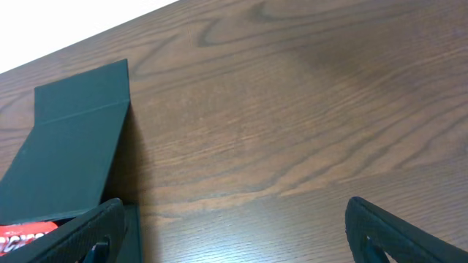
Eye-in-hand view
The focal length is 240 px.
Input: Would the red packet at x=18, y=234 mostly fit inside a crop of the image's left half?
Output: Yes
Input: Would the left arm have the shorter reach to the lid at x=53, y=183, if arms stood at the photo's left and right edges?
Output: Yes
